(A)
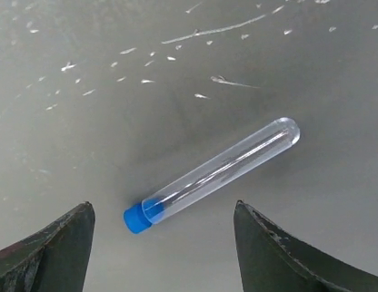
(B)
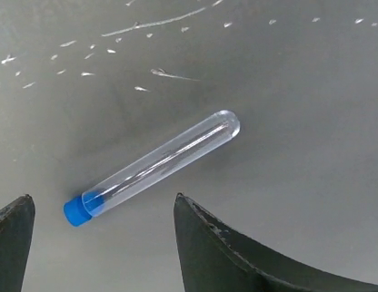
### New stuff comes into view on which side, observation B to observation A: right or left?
left

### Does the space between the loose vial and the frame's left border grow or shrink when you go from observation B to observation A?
grow

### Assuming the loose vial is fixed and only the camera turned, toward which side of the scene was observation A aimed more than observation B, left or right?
left

